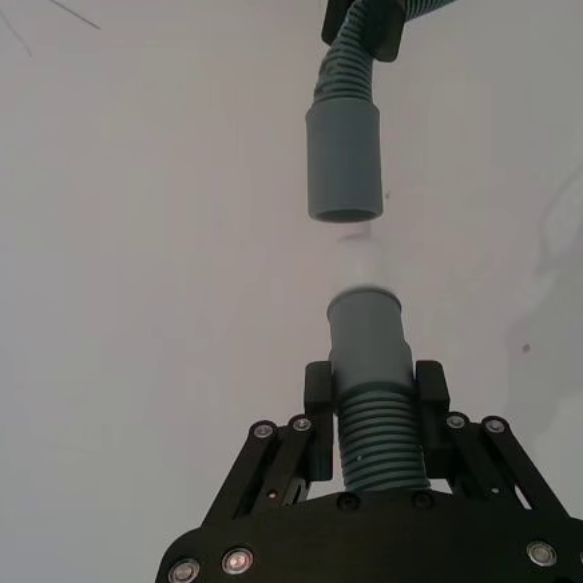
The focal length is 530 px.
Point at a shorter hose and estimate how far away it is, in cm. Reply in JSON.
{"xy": [379, 431], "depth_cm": 15.5}
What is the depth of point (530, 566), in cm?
10.5
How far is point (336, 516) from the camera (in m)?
0.121
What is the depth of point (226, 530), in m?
0.119
